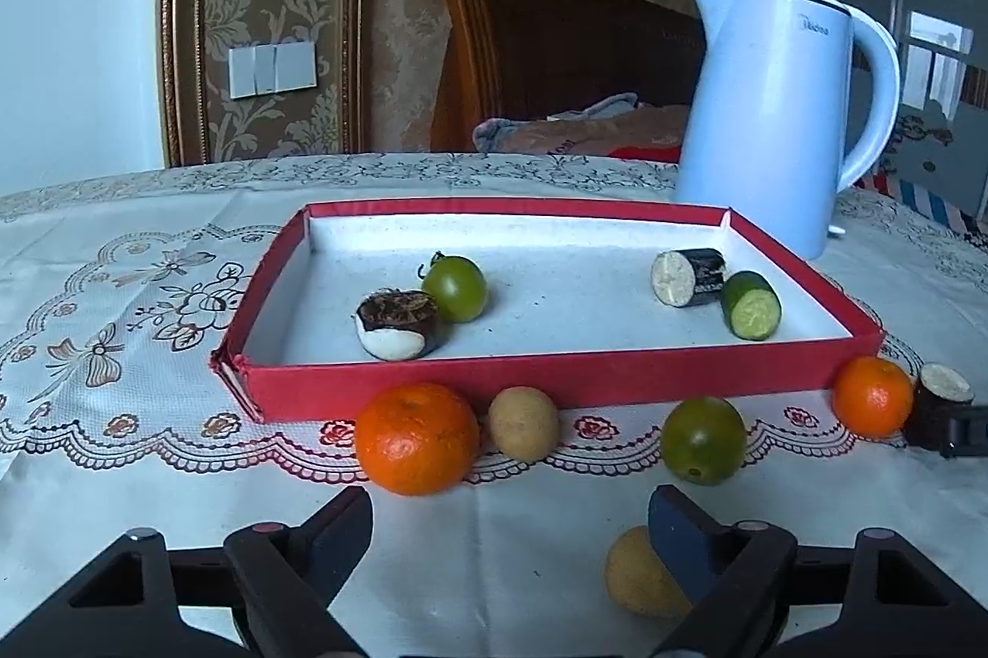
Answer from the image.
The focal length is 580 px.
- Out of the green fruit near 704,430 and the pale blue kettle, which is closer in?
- The green fruit is nearer.
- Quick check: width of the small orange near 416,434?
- Around 4.4 centimeters, I'd say.
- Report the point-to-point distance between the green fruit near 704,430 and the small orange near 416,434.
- It comes to 10.4 centimeters.
